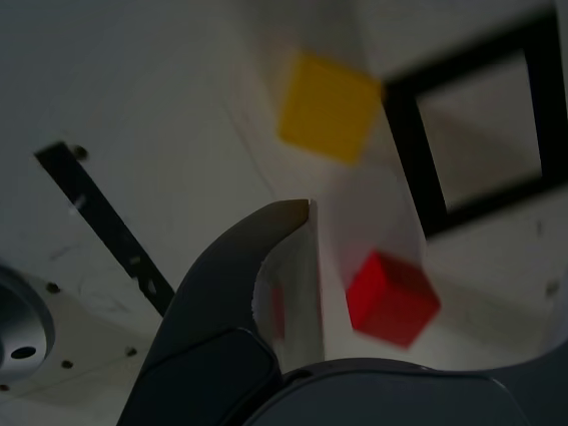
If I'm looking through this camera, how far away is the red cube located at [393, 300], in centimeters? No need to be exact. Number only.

24

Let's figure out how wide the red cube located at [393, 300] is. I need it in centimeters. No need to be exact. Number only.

6

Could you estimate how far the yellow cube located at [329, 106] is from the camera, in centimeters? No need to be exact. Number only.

18

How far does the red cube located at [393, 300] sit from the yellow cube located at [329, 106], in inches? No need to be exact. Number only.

5

